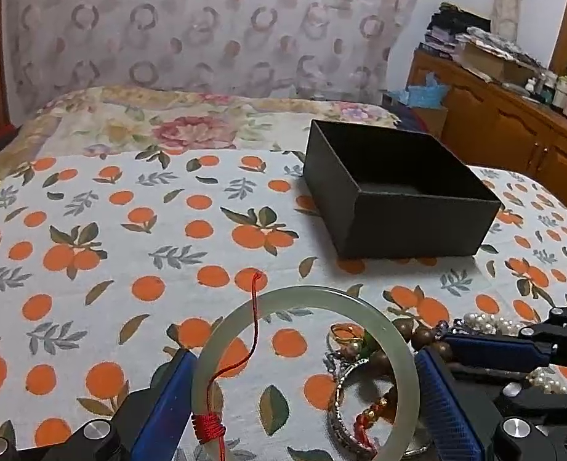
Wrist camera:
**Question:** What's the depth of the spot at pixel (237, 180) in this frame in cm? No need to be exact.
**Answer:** About 34 cm

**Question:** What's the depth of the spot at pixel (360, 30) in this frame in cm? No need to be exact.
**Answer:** About 195 cm

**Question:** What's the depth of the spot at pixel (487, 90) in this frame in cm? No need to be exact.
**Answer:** About 159 cm

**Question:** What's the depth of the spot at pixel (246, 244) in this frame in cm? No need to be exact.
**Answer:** About 27 cm

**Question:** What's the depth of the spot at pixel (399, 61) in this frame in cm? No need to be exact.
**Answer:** About 215 cm

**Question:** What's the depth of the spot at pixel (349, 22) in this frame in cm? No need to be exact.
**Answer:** About 192 cm

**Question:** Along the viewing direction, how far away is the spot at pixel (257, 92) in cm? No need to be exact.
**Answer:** About 210 cm

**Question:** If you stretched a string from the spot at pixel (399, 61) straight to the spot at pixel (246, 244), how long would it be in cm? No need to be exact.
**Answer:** About 229 cm

